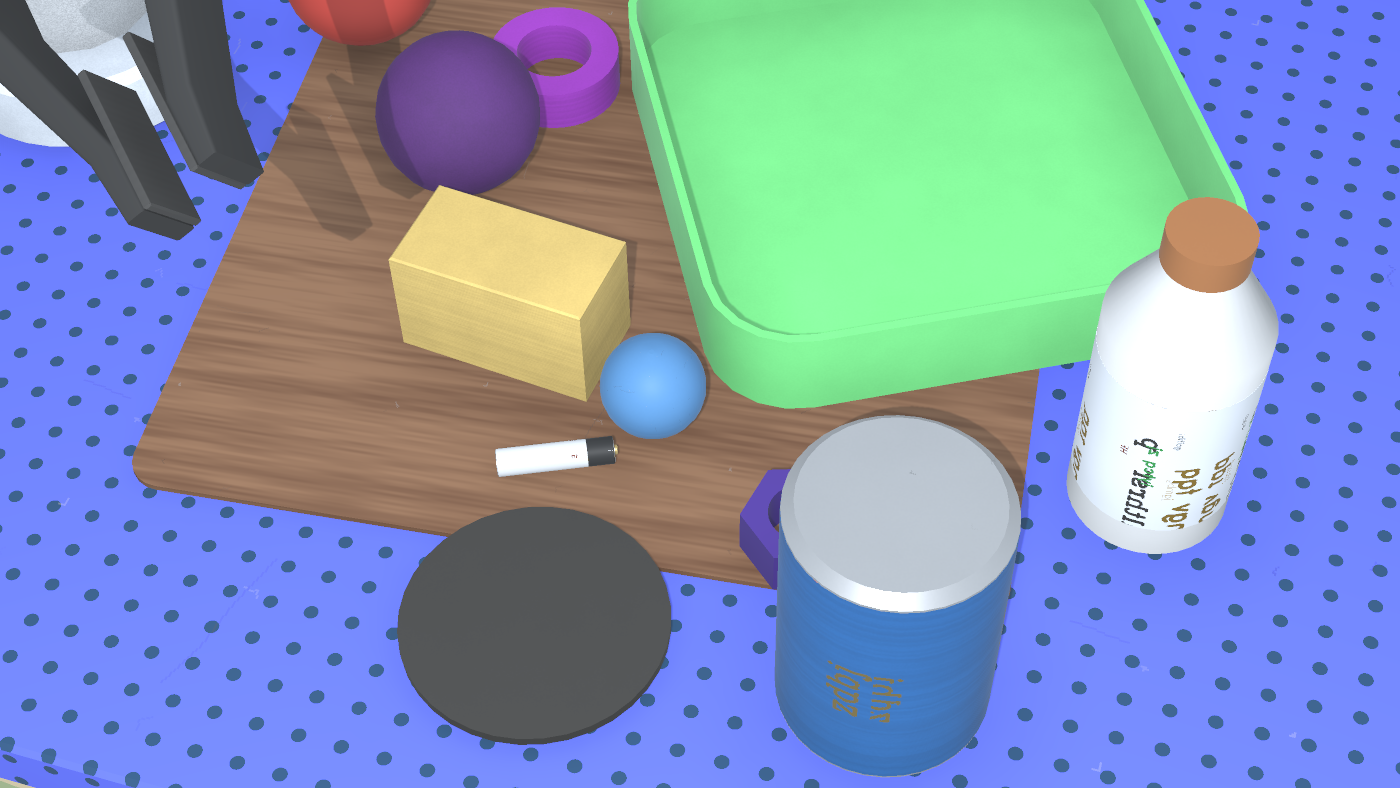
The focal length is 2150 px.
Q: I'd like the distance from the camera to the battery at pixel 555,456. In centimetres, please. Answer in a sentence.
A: The distance from the camera to the battery at pixel 555,456 is 79.7 cm.
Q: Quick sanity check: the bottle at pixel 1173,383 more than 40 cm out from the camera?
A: yes
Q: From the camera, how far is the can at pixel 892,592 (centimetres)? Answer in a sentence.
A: In this image, the depth of the can at pixel 892,592 is roughly 63.9 cm.
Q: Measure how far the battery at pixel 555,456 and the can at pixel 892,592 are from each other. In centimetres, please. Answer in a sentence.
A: The 3D distance between the battery at pixel 555,456 and the can at pixel 892,592 comes to 19.6 cm.
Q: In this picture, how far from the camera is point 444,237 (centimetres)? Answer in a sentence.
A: The image puts point 444,237 at a depth of 81.1 cm.
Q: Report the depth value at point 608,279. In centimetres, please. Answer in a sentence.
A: Point 608,279 appears at a camera distance of 80.4 cm.
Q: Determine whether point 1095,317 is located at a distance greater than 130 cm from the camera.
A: no
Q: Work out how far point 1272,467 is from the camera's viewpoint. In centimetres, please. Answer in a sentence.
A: The image puts point 1272,467 at a depth of 80.5 cm.
